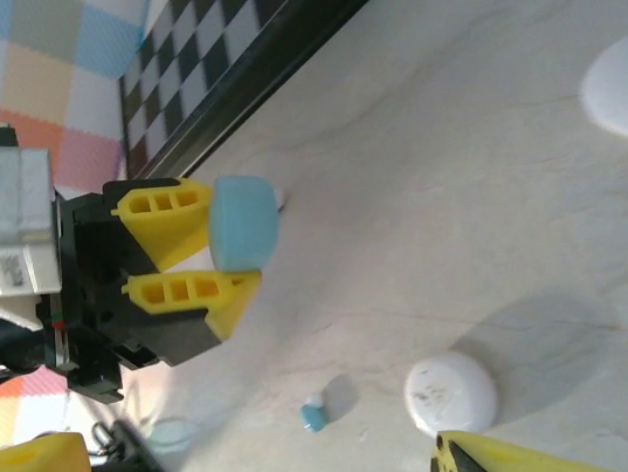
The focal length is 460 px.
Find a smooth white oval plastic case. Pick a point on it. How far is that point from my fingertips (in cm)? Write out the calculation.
Where the fingertips would meet: pixel (259, 456), depth ~ 9.3 cm
Smooth white oval plastic case: pixel (450, 391), depth ~ 24.4 cm
Forward = object depth - fingertip depth = 24.4 - 9.3 = 15.1 cm
Right of the fingertips ~ 10.5 cm
Down from the fingertips ~ 2.3 cm
Straight-line distance = sqrt(forward**2 + right**2 + down**2) = sqrt(15.1**2 + 10.5**2 + 2.3**2) = 18.5 cm
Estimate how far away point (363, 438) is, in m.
0.311
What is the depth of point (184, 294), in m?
0.205
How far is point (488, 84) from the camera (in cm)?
26.2
